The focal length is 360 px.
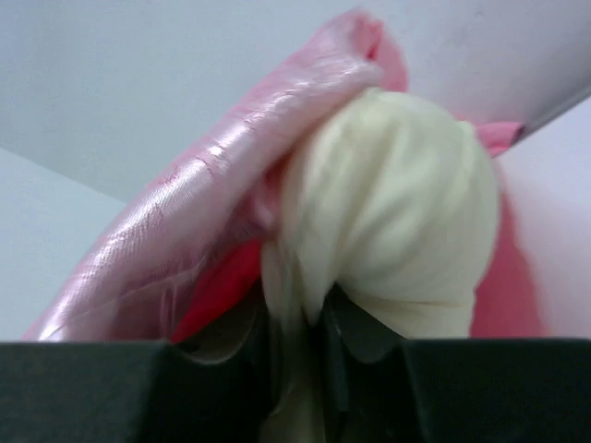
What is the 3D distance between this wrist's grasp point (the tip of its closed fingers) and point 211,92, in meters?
0.446

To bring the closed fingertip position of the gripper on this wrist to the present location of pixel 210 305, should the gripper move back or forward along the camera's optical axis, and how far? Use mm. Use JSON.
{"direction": "back", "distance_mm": 42}

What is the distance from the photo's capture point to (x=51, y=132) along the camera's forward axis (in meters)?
0.682

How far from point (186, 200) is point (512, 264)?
0.361 metres

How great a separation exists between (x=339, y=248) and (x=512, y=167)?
40.3cm

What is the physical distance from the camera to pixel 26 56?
1.817ft

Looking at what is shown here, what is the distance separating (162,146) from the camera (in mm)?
631

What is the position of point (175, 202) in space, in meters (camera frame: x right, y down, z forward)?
(-0.030, -0.005, 0.088)

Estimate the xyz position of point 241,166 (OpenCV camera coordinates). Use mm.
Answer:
(-15, -15, 94)

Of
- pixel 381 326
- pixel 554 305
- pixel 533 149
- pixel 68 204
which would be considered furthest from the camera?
pixel 68 204

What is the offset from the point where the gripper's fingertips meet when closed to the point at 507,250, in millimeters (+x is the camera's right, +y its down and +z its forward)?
(214, 4, 220)

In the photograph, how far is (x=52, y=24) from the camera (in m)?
0.496

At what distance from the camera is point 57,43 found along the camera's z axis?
1.704 ft

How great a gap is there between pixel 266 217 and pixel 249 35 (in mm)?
411

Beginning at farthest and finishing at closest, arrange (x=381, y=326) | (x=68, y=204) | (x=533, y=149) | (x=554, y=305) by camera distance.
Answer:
(x=68, y=204), (x=533, y=149), (x=554, y=305), (x=381, y=326)

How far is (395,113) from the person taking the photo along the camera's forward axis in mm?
111

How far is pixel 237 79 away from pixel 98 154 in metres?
0.371

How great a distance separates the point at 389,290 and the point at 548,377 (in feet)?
0.277

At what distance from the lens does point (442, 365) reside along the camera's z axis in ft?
0.113

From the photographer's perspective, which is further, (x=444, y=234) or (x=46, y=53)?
(x=46, y=53)

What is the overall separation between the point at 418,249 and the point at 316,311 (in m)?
0.037

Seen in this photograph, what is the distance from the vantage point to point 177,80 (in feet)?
1.697

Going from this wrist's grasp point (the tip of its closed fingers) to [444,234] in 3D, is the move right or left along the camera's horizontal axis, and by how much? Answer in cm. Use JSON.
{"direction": "right", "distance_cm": 4.8}

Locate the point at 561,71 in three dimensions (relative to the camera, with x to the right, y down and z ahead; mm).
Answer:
(293, -171, 402)

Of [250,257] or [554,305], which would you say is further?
[554,305]

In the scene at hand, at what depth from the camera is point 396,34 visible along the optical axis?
1.330ft

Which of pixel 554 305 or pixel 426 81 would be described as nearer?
pixel 554 305
